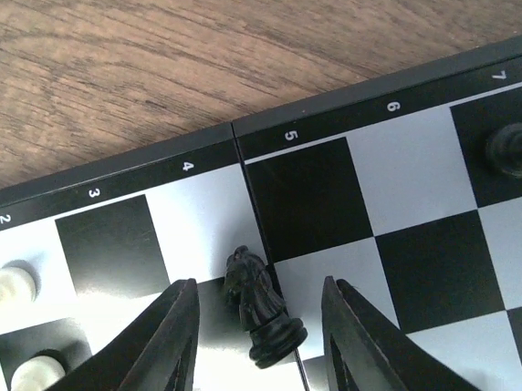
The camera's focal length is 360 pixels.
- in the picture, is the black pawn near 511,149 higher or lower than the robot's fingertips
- The black pawn near 511,149 is higher in the picture.
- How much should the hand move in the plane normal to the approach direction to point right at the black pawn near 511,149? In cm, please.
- The in-plane displacement from the gripper axis to the black pawn near 511,149 amounts to 7.1 centimeters right and 3.5 centimeters up.
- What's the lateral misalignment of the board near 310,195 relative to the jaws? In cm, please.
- About 1.5 centimeters right, I think.
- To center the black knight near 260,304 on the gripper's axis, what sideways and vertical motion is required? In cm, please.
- 0.0 centimeters right and 0.6 centimeters down to line up with the black knight near 260,304.
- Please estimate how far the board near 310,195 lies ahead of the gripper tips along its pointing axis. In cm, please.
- Around 2.4 centimeters forward.
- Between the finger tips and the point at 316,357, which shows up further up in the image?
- The finger tips are further up in the image.
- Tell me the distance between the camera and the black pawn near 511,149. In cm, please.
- I'd estimate 10.0 centimeters.
